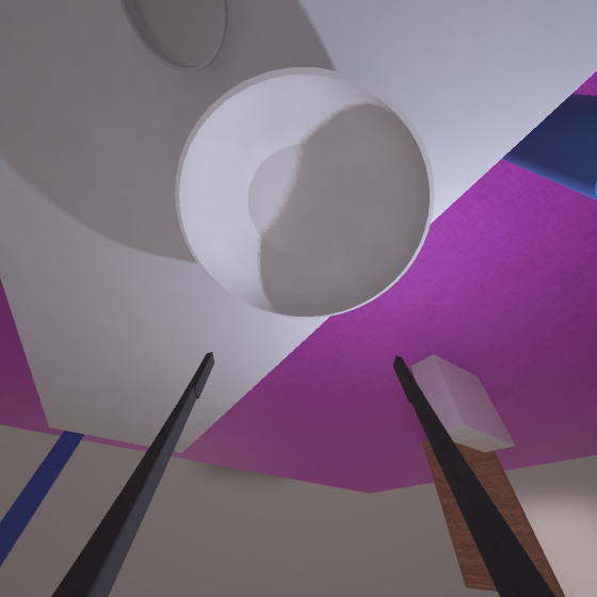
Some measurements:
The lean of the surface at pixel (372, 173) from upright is 58°.
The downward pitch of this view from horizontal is 47°.
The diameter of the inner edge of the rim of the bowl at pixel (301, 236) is 24.7 centimetres.
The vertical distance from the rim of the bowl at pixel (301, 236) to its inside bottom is 7.0 centimetres.
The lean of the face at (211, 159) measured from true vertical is 38°.
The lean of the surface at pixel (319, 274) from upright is 54°.
